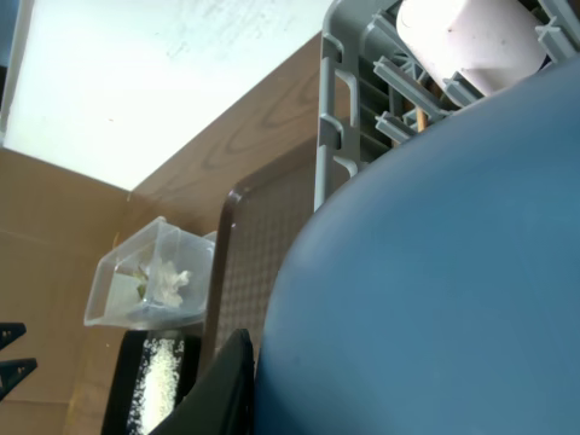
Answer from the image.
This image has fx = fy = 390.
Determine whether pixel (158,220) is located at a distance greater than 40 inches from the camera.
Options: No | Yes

No

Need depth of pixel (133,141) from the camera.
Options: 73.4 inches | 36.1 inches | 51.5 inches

36.1 inches

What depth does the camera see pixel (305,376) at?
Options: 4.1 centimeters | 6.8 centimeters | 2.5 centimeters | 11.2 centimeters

6.8 centimeters

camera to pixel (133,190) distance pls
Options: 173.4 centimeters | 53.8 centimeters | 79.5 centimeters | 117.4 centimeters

117.4 centimeters

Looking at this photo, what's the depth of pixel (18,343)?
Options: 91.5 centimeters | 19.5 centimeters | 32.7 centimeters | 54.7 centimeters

91.5 centimeters

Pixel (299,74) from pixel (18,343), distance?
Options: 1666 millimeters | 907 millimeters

907 millimeters

